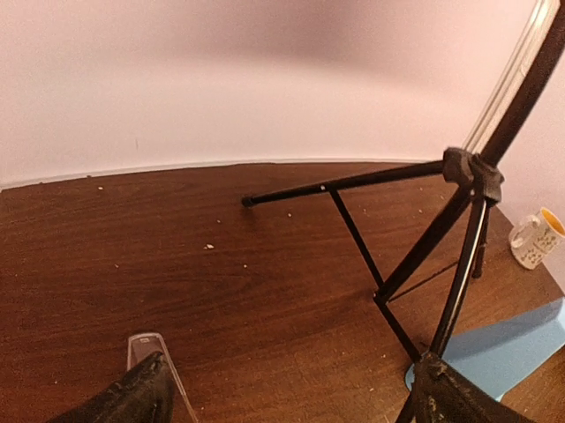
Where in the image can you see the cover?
(146, 348)

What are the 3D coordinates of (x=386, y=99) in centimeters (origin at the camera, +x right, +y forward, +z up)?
(20.2, 56.8, 25.5)

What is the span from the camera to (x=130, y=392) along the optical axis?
66mm

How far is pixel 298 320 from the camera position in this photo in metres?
0.342

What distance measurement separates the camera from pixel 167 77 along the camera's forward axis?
0.388 meters

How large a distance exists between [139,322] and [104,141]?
30.8cm

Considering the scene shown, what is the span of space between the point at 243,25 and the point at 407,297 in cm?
47.1

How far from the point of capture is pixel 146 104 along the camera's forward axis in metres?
0.405

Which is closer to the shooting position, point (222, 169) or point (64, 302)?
point (64, 302)

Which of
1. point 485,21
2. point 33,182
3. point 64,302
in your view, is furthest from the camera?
point 485,21

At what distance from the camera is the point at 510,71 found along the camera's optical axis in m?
0.599

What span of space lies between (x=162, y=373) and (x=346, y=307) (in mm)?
312

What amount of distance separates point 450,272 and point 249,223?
1.147 feet

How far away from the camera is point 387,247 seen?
465 mm

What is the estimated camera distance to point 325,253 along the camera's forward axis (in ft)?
1.400

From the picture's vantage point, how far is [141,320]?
29.2 cm

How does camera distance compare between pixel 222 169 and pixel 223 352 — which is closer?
pixel 223 352

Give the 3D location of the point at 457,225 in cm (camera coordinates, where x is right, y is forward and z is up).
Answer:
(35.6, 56.4, -1.0)
